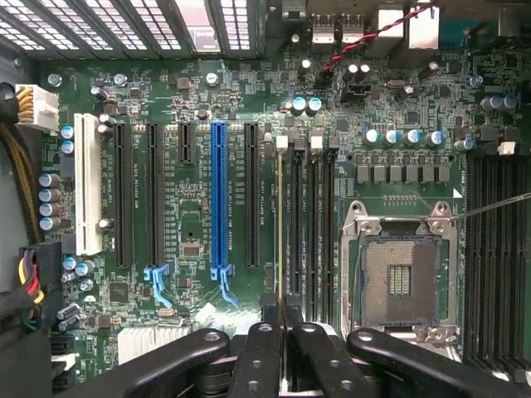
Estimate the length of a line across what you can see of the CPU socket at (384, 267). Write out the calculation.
Actual size ≈ 7.7 cm
Endpoints: (340, 267), (456, 268)
Apparent size = sqrt((456 - 340)^2 + (268 - 267)^2) = 116 px
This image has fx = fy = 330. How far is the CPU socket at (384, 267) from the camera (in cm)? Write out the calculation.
Depth = focal length * actual size / apparent size = 330 * 7.7 / 116 = 21.9 cm
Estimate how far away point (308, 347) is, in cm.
9.8
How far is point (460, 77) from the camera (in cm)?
21.1
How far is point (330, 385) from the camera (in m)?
0.075
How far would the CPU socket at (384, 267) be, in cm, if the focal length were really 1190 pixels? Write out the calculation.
Depth = focal length * actual size / apparent size = 1190 * 7.7 / 116 = 79.0 cm
